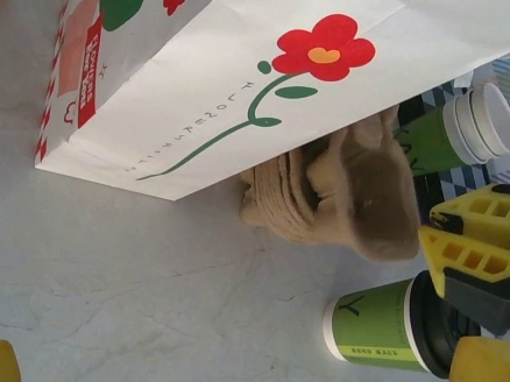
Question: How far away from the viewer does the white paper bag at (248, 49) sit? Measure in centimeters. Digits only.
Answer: 18.7

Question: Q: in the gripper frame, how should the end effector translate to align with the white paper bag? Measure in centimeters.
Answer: right: 0.7, then up: 4.2

